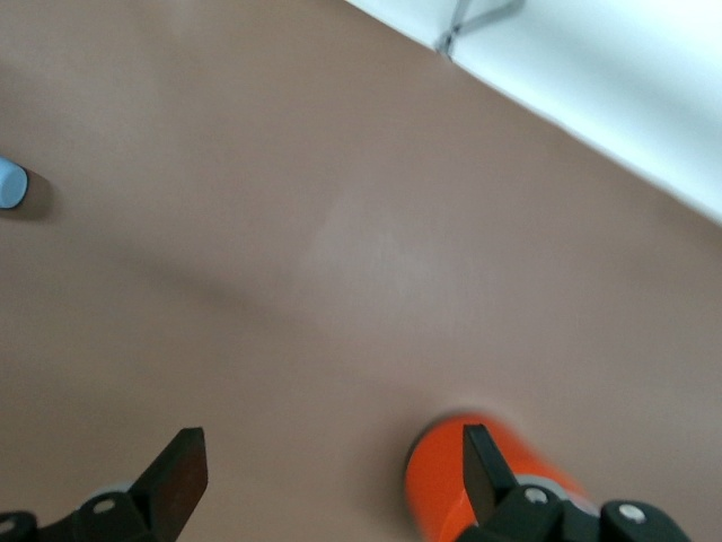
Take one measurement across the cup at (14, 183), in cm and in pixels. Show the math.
Real size ≈ 5.6 cm
Edge pixels: (14, 163), (14, 208)
Apparent size = 208 - 163 = 45 px
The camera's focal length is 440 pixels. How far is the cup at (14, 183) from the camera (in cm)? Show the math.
Distance = focal length * real size / apparent size = 440 * 5.6 / 45 = 54.8 cm
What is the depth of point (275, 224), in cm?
59.2
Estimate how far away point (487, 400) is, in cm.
62.8
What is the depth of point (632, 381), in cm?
64.9
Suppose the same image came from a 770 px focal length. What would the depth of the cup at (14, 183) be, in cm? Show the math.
Distance = focal length * real size / apparent size = 770 * 5.6 / 45 = 95.8 cm
